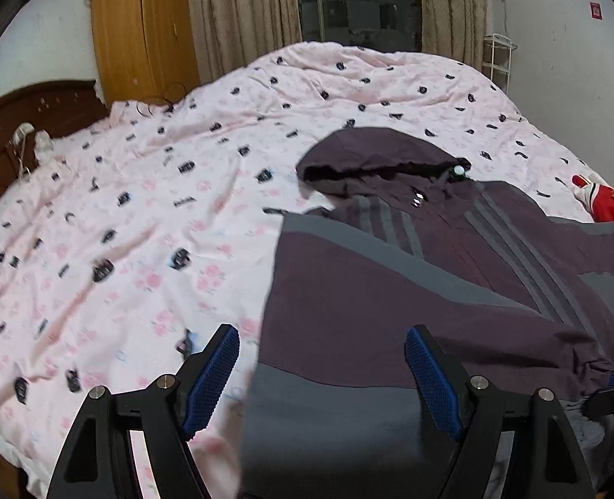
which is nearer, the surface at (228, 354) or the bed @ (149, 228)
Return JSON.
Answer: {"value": "surface at (228, 354)"}
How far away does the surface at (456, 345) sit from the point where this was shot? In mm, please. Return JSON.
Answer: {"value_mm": 123}
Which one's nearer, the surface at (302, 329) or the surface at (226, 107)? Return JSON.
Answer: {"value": "surface at (302, 329)"}
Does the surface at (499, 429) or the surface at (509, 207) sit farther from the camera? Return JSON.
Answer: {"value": "surface at (509, 207)"}
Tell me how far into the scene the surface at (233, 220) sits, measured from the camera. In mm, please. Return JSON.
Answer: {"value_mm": 283}
